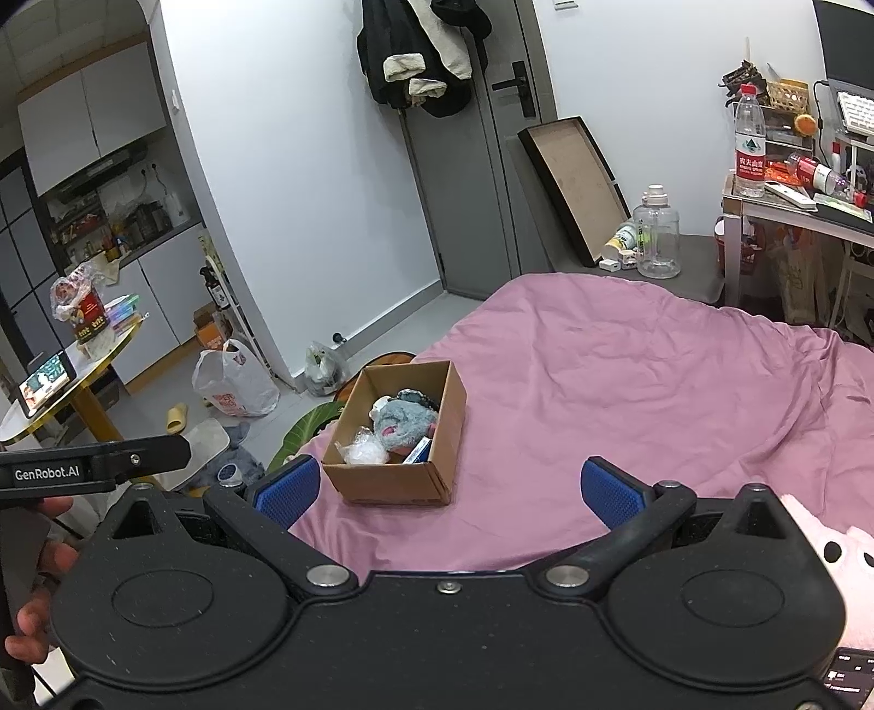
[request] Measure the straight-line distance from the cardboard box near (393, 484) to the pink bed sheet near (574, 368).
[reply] 35.6 centimeters.
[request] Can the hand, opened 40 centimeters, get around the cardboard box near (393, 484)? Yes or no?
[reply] Yes.
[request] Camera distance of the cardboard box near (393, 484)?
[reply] 49.1 centimeters.
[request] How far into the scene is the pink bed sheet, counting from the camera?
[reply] 66.1 centimeters.
